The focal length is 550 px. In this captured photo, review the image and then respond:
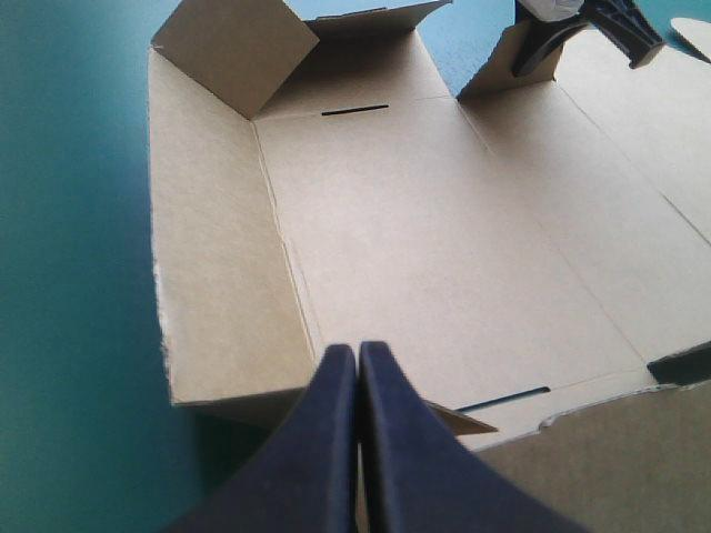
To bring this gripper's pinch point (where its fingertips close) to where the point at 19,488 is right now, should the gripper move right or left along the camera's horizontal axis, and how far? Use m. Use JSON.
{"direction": "left", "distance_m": 0.154}

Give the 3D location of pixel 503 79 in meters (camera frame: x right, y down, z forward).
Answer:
(0.136, -0.142, 0.491)

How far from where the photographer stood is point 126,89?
489 mm

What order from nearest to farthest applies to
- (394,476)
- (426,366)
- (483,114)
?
(394,476) → (426,366) → (483,114)

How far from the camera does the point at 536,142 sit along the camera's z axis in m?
0.45

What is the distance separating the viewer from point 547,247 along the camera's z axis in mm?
372

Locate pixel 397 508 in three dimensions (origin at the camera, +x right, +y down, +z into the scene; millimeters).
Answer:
(5, 30, 62)

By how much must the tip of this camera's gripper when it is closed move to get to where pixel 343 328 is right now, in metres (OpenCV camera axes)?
(-0.006, 0.020, 0.195)

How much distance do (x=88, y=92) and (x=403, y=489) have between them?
0.50m

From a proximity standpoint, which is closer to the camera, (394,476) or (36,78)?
(394,476)

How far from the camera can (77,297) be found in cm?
33.0

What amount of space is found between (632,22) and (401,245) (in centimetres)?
20.3

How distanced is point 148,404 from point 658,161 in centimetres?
41.3

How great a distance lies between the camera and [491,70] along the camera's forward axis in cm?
47.4

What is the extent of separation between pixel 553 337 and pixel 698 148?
25.7 cm

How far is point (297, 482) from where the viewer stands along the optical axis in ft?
0.23

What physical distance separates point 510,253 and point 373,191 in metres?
0.10

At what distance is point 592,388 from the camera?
11.79 inches

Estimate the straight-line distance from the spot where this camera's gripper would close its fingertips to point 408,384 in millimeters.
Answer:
25

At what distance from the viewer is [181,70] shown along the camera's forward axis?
376 millimetres

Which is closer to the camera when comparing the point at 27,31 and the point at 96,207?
the point at 96,207

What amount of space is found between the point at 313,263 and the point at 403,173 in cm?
11.4

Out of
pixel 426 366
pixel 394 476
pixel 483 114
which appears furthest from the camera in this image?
pixel 483 114

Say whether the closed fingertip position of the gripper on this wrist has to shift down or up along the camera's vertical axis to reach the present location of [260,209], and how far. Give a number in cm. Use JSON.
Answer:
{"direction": "up", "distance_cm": 5.1}

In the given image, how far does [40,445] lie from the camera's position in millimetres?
268

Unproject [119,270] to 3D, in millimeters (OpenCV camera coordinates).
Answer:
(-145, 20, 346)

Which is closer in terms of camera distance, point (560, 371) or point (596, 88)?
point (560, 371)
